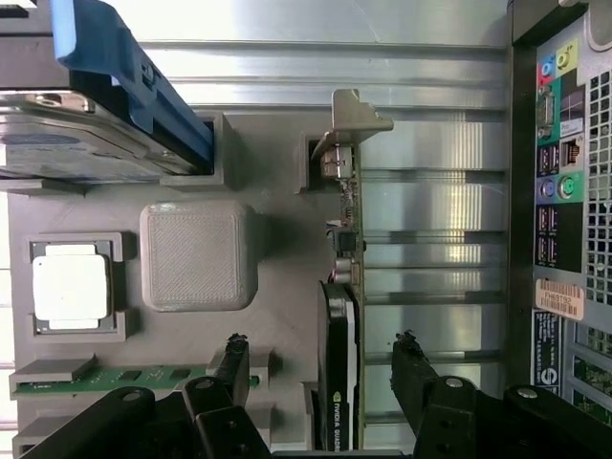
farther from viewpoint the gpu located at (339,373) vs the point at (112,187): the point at (112,187)
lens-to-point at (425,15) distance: 0.238 m
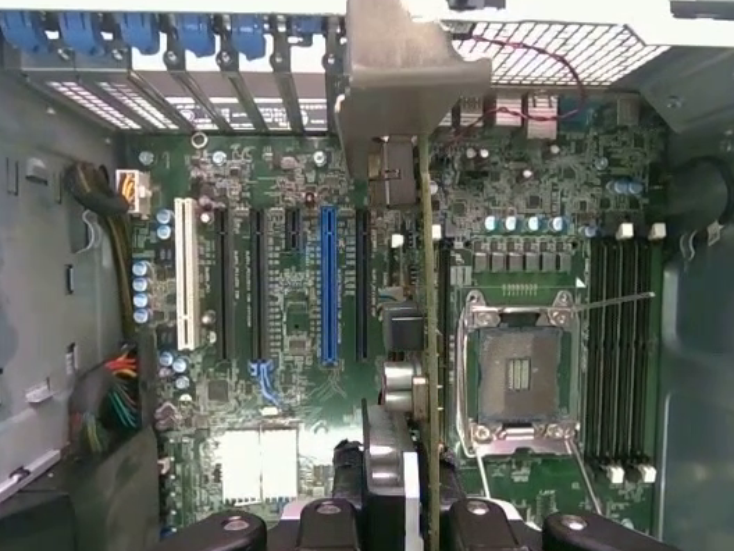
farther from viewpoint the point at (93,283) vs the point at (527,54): the point at (93,283)
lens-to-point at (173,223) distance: 0.319 m
